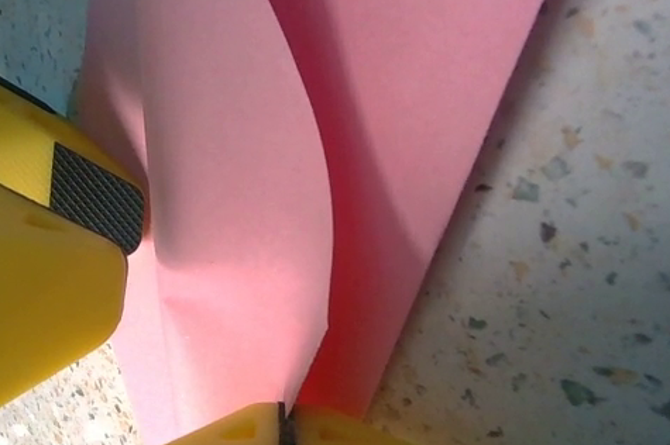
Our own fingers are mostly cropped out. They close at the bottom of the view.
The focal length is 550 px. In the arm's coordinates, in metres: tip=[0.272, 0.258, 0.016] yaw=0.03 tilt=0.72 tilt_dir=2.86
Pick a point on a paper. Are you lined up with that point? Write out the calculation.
Paper: at (305, 47)
Where the gripper would land if lowered straight down: (322, 410)
Error right in the picture ≈ 0.001 m
Error up in the picture ≈ 0.062 m
Picture right, in the arm's axes = (cos(yaw), sin(yaw)) = (cos(0.03), sin(0.03)) = (1.000, 0.030)
Picture up, in the arm's axes = (-sin(yaw), cos(yaw)) = (-0.030, 1.000)
Move = error right · picture right + error up · picture up = 0.001 · (1.000, 0.030) + 0.062 · (-0.030, 1.000) = (-0.001, 0.062) m
Goal = tip + move = (0.272, 0.258) + (-0.001, 0.062) = (0.271, 0.320) m
Distance to move = √((-0.001)² + 0.062²) = 0.062 m
Lined up (within 0.02 m)? 0.062 ≥ 0.02, so no
